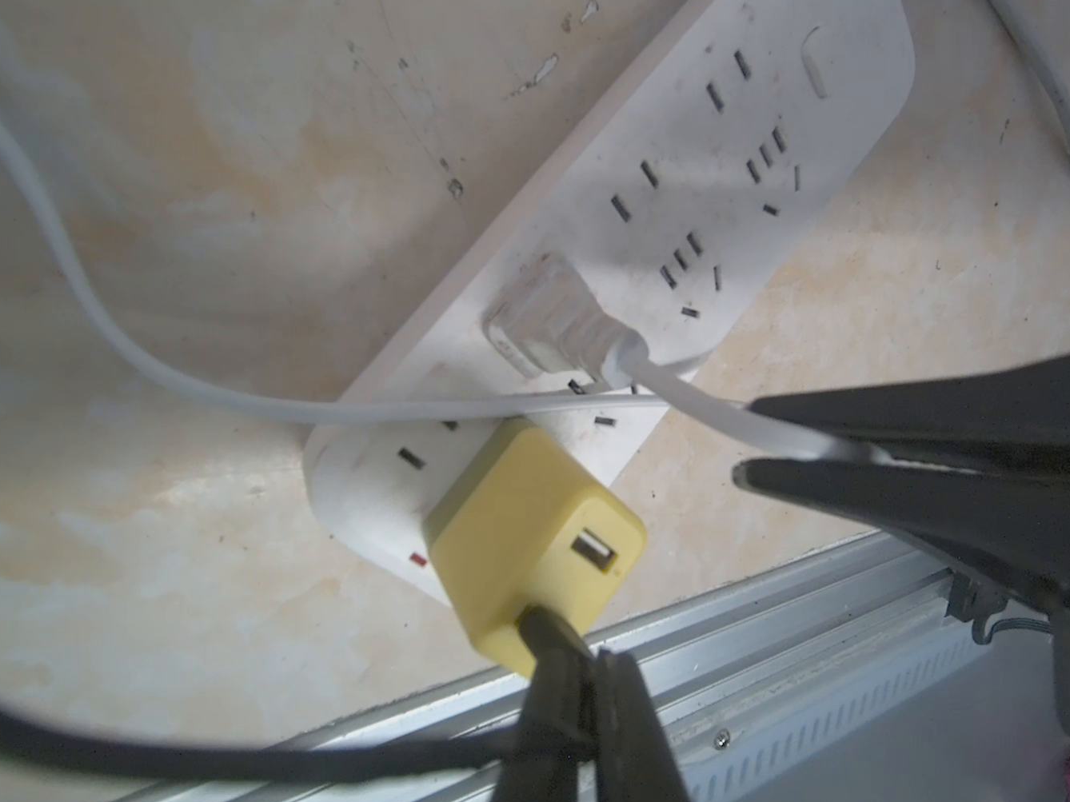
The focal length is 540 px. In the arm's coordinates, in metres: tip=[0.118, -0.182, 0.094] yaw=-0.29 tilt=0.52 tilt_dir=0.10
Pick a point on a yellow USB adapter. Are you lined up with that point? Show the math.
Yellow USB adapter: at (532, 534)
Going straight down, the gripper lands at: (494, 546)
Error right in the picture ≈ 0.007 m
Error up in the picture ≈ 0.003 m
Picture right, in the arm's axes = (cos(yaw), sin(yaw)) = (cos(-0.29), sin(-0.29)) = (0.958, -0.286)
Picture up, in the arm's axes = (-sin(yaw), cos(yaw)) = (0.286, 0.958)
Move = error right × picture right + error up × picture up = 0.007 × (0.958, -0.286) + 0.003 × (0.286, 0.958) = (0.008, 0.001) m
Target = tip + move = (0.118, -0.182) + (0.008, 0.001) = (0.126, -0.181) m
Distance to move = √(0.008² + 0.001²) = 0.008 m
Lined up (within 0.02 m)? 0.008 < 0.02, so yes
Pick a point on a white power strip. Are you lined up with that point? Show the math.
White power strip: at (740, 126)
Going straight down, the gripper lands at: (494, 546)
Error right in the picture ≈ 0.091 m
Error up in the picture ≈ 0.090 m
Picture right, in the arm's axes = (cos(yaw), sin(yaw)) = (cos(-0.29), sin(-0.29)) = (0.958, -0.286)
Picture up, in the arm's axes = (-sin(yaw), cos(yaw)) = (0.286, 0.958)
Move = error right × picture right + error up × picture up = 0.091 × (0.958, -0.286) + 0.090 × (0.286, 0.958) = (0.113, 0.060) m
Target = tip + move = (0.118, -0.182) + (0.113, 0.060) = (0.231, -0.122) m
Distance to move = √(0.113² + 0.060²) = 0.128 m
Lined up (within 0.02 m)? 0.128 ≥ 0.02, so no
